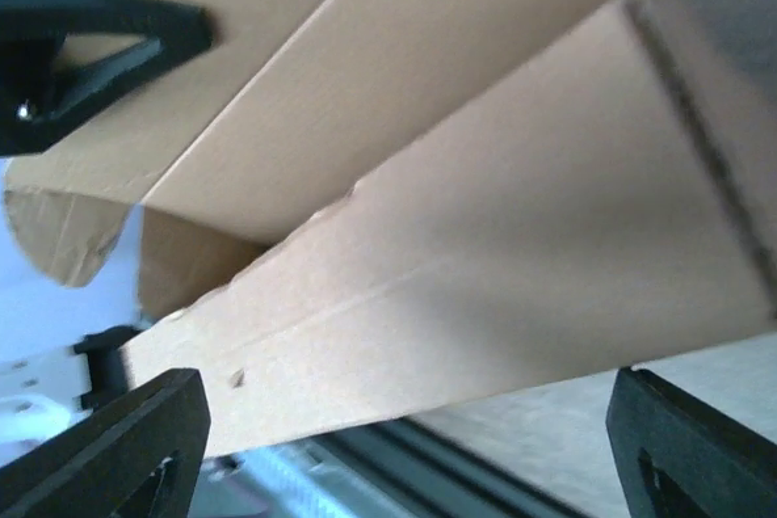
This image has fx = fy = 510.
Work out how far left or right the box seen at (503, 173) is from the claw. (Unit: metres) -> right by 0.018
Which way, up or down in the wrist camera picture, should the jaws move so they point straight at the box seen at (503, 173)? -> up
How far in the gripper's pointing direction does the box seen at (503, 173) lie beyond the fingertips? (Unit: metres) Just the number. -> 0.022
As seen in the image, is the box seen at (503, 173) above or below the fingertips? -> above
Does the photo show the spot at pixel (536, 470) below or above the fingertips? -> below
